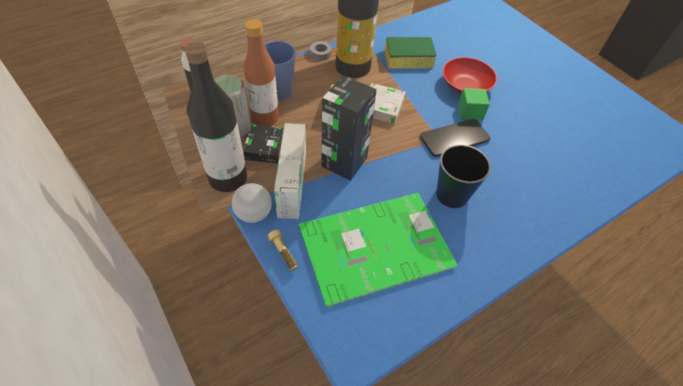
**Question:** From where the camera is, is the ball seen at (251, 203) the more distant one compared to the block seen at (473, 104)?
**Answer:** no

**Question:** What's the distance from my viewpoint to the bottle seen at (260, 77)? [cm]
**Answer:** about 87.5 cm

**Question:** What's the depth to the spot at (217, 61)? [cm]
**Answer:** about 139.0 cm

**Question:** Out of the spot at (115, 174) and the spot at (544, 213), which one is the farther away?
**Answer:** the spot at (115, 174)

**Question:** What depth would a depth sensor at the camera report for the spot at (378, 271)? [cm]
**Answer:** about 78.0 cm

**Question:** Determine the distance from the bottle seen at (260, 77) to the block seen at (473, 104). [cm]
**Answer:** about 45.9 cm

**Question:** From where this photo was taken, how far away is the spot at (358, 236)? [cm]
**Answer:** about 81.9 cm

